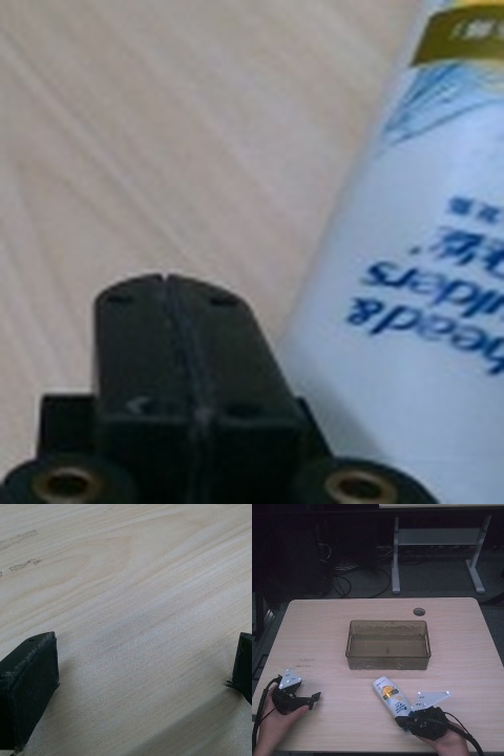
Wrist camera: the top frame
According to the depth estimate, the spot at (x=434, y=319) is 12 cm from the camera.
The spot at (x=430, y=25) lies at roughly 16 cm from the camera.
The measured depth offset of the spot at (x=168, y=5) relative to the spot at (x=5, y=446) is 6 cm.
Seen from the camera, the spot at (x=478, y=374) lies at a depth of 12 cm.
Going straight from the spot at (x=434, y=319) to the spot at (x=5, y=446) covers 8 cm.
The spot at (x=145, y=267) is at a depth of 17 cm.
